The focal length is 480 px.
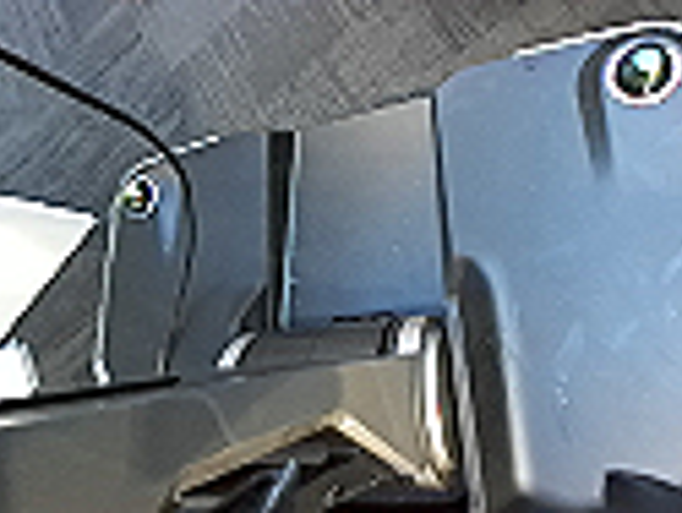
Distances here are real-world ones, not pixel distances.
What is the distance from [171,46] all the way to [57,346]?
67.9cm

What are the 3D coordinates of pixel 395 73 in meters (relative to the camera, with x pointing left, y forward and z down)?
(-0.092, 0.788, -0.303)

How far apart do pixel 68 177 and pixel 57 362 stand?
1.329 ft

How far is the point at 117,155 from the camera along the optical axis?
3.388 ft

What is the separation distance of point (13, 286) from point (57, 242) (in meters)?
0.12

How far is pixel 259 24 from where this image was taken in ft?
2.97

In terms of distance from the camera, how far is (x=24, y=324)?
1.10 meters

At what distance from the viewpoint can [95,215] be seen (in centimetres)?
104.4

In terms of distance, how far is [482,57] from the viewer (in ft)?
2.39

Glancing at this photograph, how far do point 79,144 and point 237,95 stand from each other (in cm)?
42.0

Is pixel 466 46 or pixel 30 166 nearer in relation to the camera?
pixel 466 46

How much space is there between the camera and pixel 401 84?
78.2cm

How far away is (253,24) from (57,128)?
0.54 meters

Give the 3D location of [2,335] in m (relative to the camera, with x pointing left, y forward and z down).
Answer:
(0.716, 1.048, 0.168)

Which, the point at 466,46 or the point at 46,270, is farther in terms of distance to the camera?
the point at 46,270

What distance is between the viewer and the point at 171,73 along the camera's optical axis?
0.98 meters

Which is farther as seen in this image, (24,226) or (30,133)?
(30,133)

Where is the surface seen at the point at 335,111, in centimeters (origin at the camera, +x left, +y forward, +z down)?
(0.8, 82.9, -25.0)

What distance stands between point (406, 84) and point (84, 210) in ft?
2.42

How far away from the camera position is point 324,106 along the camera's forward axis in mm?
839

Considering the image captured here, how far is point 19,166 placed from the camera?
3.804 feet
